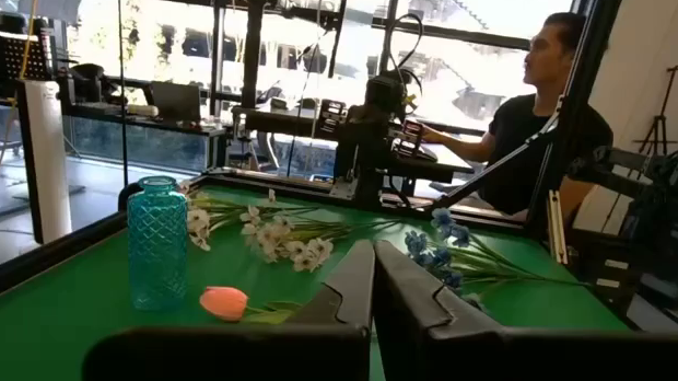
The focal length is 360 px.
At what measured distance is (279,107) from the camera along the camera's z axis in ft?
4.396

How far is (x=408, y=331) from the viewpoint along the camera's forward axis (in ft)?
0.239

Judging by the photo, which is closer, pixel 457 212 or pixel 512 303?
pixel 512 303

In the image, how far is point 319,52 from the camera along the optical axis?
4.269 feet

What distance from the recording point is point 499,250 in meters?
0.671

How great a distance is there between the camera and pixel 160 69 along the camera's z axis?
3.421 meters

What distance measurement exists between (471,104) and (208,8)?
268.8 cm

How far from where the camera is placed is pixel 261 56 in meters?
1.216

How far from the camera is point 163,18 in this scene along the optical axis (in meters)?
3.345

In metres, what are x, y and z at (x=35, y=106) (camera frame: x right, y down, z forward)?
(-1.669, -0.460, 1.943)

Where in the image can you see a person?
(530,123)

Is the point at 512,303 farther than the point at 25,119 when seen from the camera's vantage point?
No

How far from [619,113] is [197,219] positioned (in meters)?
4.094

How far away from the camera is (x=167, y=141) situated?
349.5 centimetres

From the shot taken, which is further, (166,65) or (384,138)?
(166,65)

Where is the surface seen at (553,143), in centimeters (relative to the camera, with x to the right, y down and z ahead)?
(43.4, -9.4, 70.8)

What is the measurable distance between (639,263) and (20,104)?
2.746 m

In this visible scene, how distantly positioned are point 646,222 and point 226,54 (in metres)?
3.449
